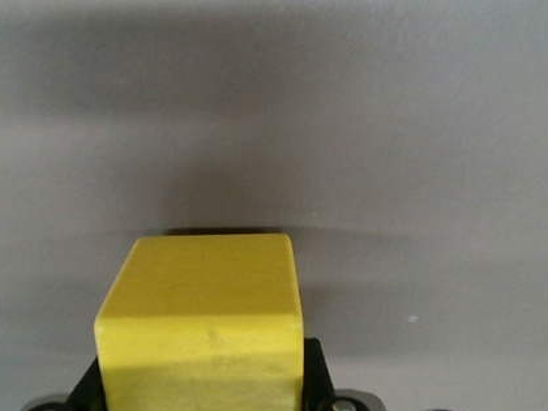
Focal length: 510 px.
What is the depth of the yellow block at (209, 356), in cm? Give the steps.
True size: about 4.7 cm
Edges: (99, 359), (301, 354)
Apparent size = sqrt((301 - 99)^2 + (359 - 354)^2) = 202 px
Distance from the camera = focal length * true size / apparent size = 510 * 4.7 / 202 = 11.9 cm
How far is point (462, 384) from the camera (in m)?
0.18
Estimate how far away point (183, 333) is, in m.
0.11
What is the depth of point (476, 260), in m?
0.16
